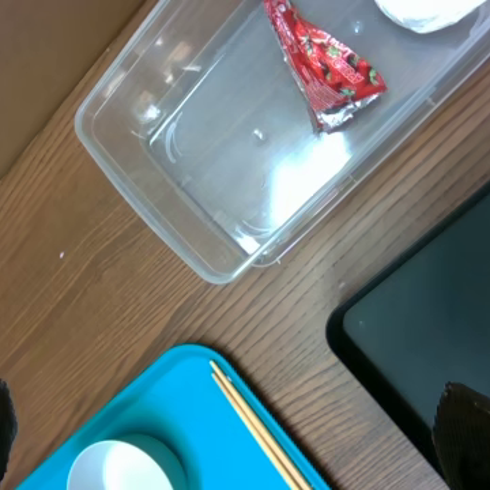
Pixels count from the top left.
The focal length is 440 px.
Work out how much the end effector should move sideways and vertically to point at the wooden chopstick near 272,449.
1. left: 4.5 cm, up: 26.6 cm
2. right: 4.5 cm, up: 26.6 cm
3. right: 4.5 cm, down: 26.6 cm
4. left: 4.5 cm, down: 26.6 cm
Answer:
3
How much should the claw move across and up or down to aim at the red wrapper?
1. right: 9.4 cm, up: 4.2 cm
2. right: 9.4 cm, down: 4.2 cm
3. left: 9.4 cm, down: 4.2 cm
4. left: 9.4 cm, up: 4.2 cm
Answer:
1
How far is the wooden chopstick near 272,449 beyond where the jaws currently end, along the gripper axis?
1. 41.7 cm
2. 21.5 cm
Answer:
2
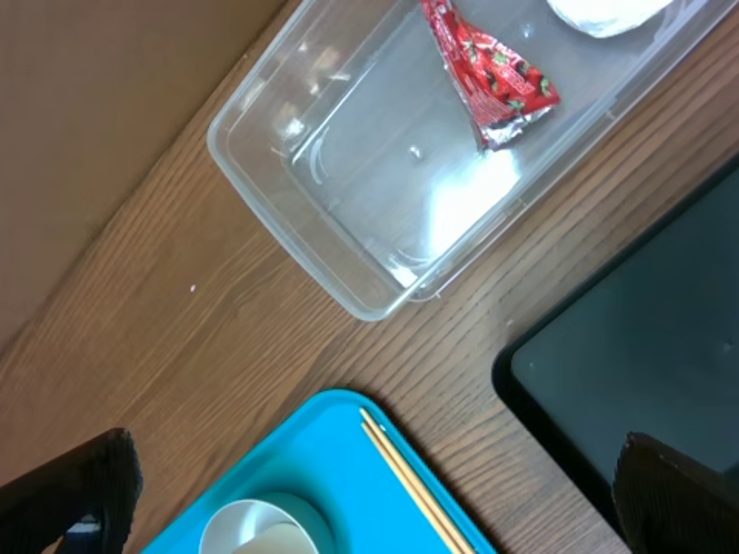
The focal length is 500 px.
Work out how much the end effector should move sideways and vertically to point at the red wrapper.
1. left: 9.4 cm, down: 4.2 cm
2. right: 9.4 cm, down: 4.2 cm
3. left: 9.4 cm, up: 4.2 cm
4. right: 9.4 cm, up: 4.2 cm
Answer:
4
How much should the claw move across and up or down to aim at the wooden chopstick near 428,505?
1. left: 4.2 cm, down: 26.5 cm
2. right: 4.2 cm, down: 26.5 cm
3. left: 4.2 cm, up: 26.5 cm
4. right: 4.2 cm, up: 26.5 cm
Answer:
2
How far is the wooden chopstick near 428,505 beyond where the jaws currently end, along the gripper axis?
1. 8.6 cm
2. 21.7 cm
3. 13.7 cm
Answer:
2
